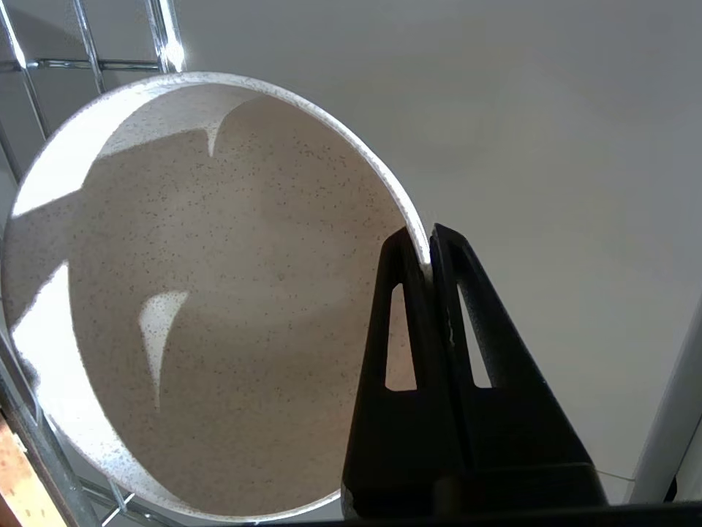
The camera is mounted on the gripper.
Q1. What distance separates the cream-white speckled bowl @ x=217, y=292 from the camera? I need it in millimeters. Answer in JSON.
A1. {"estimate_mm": 194}

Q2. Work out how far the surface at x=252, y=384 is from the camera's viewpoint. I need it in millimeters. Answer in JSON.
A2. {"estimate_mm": 187}

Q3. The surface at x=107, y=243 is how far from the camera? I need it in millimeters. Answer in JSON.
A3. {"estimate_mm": 183}

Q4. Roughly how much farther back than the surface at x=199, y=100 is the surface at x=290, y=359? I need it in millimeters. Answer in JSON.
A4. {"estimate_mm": 32}

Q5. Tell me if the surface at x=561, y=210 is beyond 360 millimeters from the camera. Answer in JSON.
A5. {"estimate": false}

